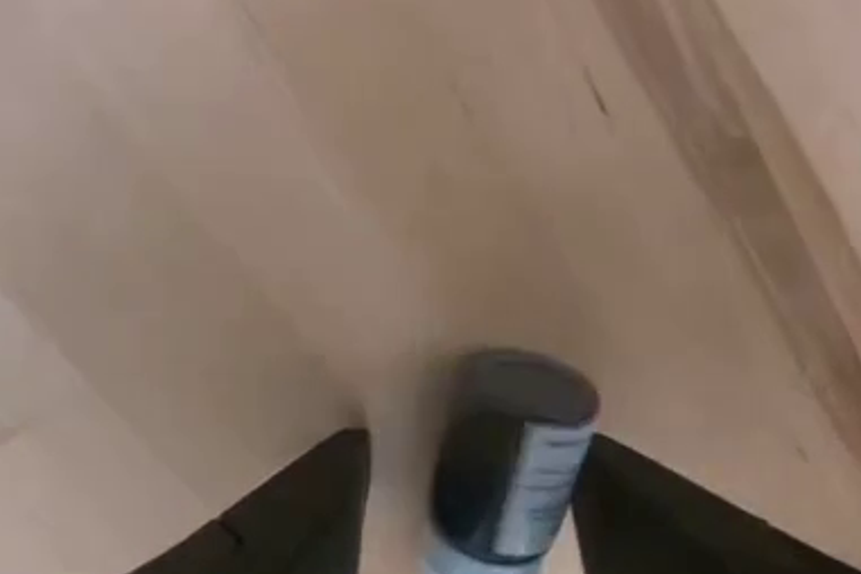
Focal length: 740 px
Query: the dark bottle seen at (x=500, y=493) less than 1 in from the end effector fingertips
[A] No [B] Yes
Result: [B]
